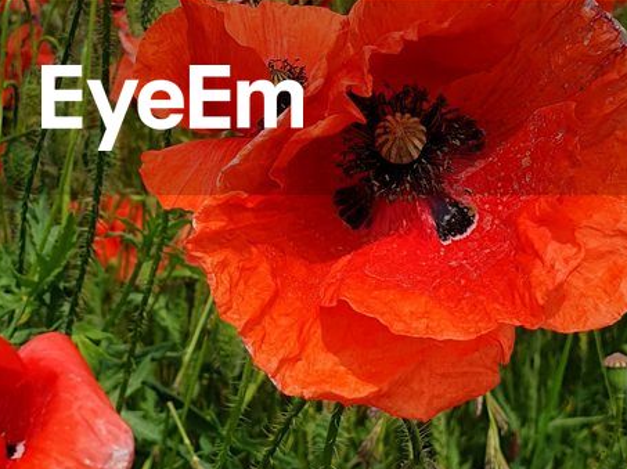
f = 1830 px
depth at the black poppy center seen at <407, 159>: 29 cm.
